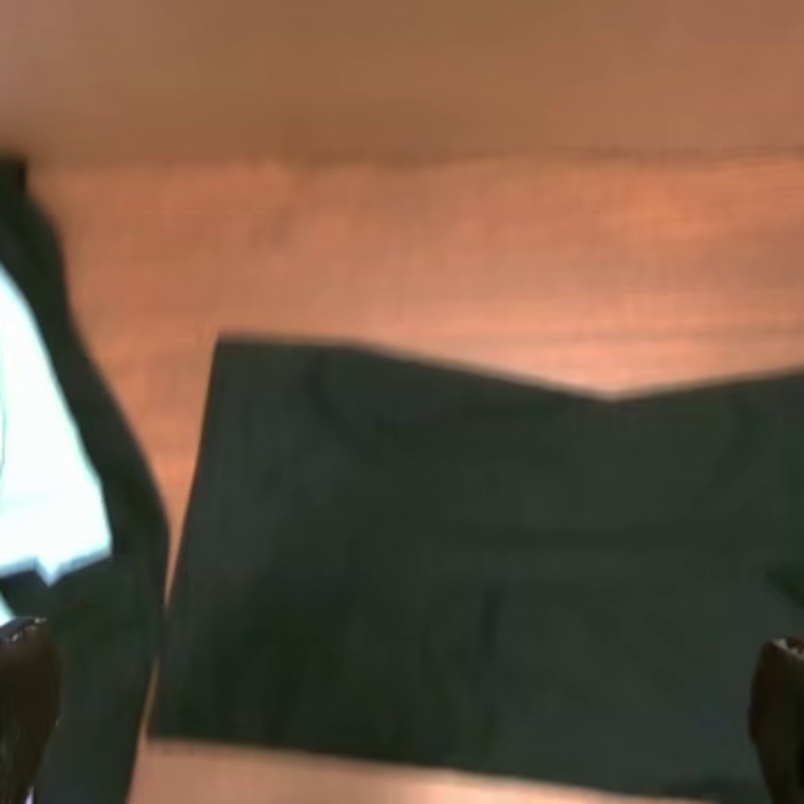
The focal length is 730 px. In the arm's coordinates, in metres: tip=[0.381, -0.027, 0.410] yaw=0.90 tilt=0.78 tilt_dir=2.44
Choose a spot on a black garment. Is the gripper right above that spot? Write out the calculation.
Black garment: pixel (501, 566)
Spot straight below the gripper: (388, 648)
Offset right in the picture ≈ 0.078 m
Offset up in the picture ≈ 0.056 m
Picture right, in the arm's axes = (cos(yaw), sin(yaw)) = (cos(0.90), sin(0.90)) = (0.622, 0.783)
Picture up, in the arm's axes = (-sin(yaw), cos(yaw)) = (-0.783, 0.622)
Move = offset right * picture right + offset up * picture up = 0.078 * (0.622, 0.783) + 0.056 * (-0.783, 0.622) = (0.005, 0.096) m
Target = tip + move = (0.381, -0.027) + (0.005, 0.096) = (0.386, 0.069) m
Distance to move = sqrt(0.005^2 + 0.096^2) = 0.096 m
Lined up (within 0.02 m)? 0.096 >= 0.02, so no
